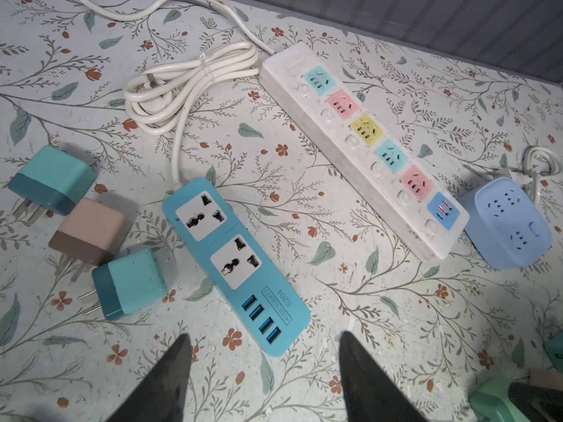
Question: As the image shows it, is the blue power strip left or right of the teal plug at (51, 183)?
A) right B) left
Answer: A

Question: State whether the pink-and-brown plug at (91, 234) lies to the right or left of the blue power strip as seen in the image.
A) left B) right
Answer: A

Question: Which way does the teal plug at (51, 183) have to go in the picture to reach the blue power strip? Up or down?
A) up B) down
Answer: B

Question: Does a forward translation of 5.5 cm leave the gripper's fingertips short of the point level with the teal plug at (51, 183)?
A) Yes B) No
Answer: A

Question: fingertips past the blue power strip after moving the gripper 4.7 cm forward?
A) Yes B) No
Answer: B

